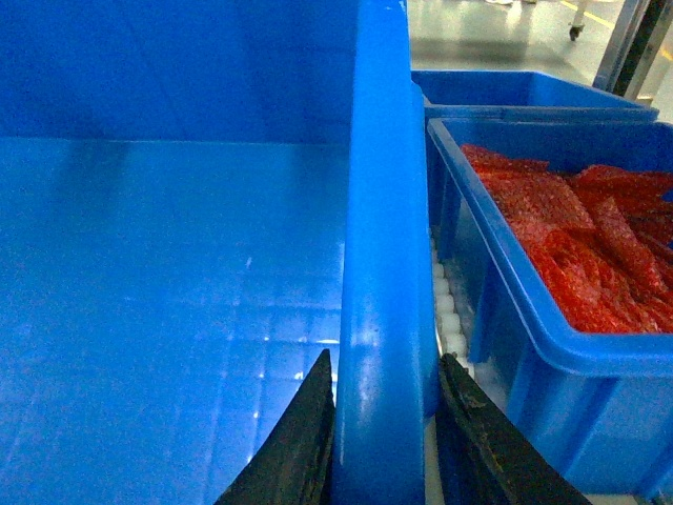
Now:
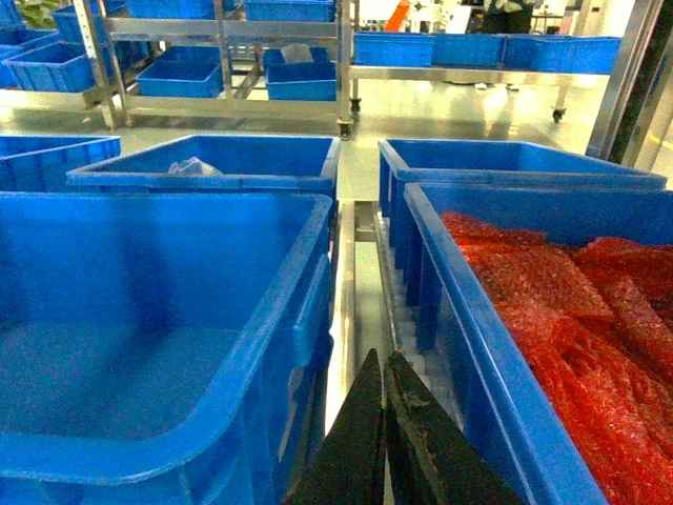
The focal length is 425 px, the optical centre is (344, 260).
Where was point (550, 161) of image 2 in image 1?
[557, 93]
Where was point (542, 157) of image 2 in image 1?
[550, 88]
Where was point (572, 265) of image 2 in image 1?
[567, 189]
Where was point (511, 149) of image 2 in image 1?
[523, 80]
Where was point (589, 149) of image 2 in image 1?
[597, 75]
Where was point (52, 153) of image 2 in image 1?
hidden
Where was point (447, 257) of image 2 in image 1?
[469, 183]
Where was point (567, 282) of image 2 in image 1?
[561, 202]
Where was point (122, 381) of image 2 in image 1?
hidden
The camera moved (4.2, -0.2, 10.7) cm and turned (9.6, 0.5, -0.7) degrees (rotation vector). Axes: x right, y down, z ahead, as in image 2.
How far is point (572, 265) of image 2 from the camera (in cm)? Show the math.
Same point in image 1: (567, 189)
Lens distortion: small
Corrected for the turn = (567, 189) rotated by (-9.6, -0.5, 0.7) degrees = (560, 264)
Disparity in x = 560 - 572 = -12 px
Pixels from centre = 560 - 344 = 216 px
Depth = (focal length * move right - pixels from centre * move ahead) / disparity = (425 * 4.2 - 216 * 10.7) / (-12) = (1785 - 2311.2) / (-12) = -526.2 / (-12) = 43.9 cm
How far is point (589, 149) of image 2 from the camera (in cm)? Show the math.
Same point in image 1: (597, 75)
Lens distortion: small
Corrected for the turn = (597, 75) rotated by (-9.6, -0.5, 0.7) degrees = (580, 158)
Disparity in x = 580 - 589 = -9 px, too small to triangulate
Depth by eye ≈ 79.2 cm
